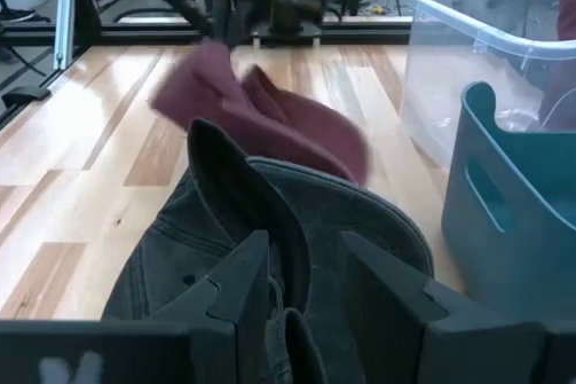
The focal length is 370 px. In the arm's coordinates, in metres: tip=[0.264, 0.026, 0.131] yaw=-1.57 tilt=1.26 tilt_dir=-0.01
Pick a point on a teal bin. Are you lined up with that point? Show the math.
Teal bin: pixel (542, 201)
Spot straight below the gripper: below the image
Error right in the image ~ 0.118 m
Error up in the image ~ 0.056 m
Image right, in the arm's axes = (cos(yaw), sin(yaw)) = (cos(-1.57), sin(-1.57)) = (0.001, -1.000)
Image up, in the arm's axes = (-sin(yaw), cos(yaw)) = (1.000, 0.001)
Move = error right * image right + error up * image up = 0.118 * (0.001, -1.000) + 0.056 * (1.000, 0.001) = (0.056, -0.118) m
New position = tip + move = (0.264, 0.026) + (0.056, -0.118) = (0.320, -0.092) m
Length of the move = sqrt(0.056**2 + (-0.118)**2) = 0.131 m
Lined up (within 0.02 m)? 0.131 >= 0.02, so no
